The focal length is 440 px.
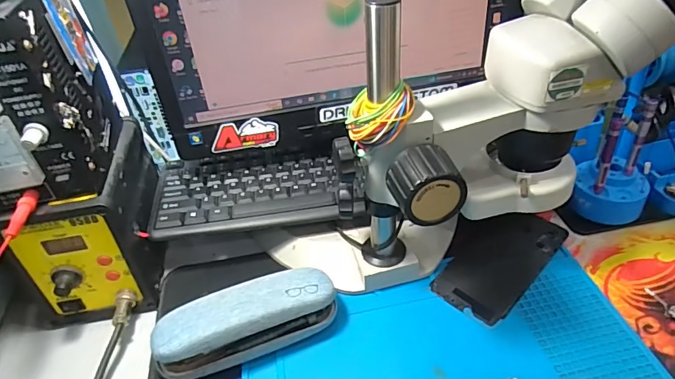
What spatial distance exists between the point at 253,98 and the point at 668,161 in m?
0.467

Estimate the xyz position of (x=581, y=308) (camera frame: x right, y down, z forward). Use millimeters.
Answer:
(225, 110, 410)

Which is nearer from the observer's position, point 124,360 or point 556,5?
point 556,5

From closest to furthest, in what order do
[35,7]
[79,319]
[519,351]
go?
[35,7] → [519,351] → [79,319]

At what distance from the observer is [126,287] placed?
426 millimetres

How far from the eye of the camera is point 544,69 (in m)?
0.310

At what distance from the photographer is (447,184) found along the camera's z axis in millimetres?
315

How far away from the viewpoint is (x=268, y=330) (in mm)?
389

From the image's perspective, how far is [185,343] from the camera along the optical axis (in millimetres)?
352

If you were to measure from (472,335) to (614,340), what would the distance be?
12.0cm

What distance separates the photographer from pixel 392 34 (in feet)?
1.005

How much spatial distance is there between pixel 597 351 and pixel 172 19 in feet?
1.539

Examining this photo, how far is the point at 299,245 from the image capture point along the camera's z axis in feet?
1.538

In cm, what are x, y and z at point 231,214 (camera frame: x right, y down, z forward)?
(-10.8, 2.5, 45.6)

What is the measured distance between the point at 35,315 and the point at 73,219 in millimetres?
154

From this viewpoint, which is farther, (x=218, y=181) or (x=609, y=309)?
(x=218, y=181)

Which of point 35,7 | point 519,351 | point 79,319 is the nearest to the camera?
point 35,7

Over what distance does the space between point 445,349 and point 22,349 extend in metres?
0.391

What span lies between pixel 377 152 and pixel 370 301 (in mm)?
156

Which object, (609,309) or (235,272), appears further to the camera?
(235,272)

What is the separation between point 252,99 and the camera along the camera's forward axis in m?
0.455

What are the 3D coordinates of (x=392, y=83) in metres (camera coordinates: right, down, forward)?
(0.041, -0.078, 0.328)

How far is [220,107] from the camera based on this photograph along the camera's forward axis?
453 millimetres
